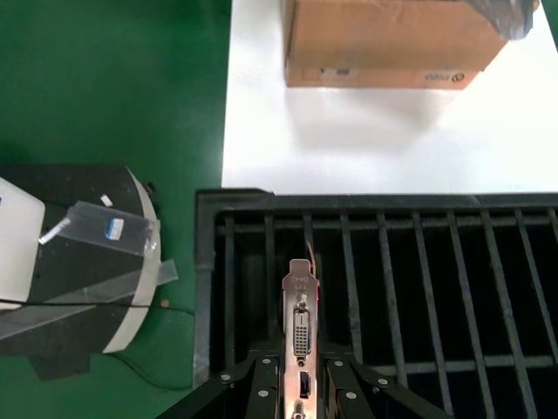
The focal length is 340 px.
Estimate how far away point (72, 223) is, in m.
0.94
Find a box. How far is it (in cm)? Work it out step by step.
Location: (421, 44)
Opposite edges: (285, 44), (504, 44)
Size in the image = 504 - 285 = 219 px
Actual size ≈ 31.5 cm
Depth = focal length × actual size / size in the image = 340 × 31.5 / 219 = 48.9 cm
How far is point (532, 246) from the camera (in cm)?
39.4
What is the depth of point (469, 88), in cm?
59.0
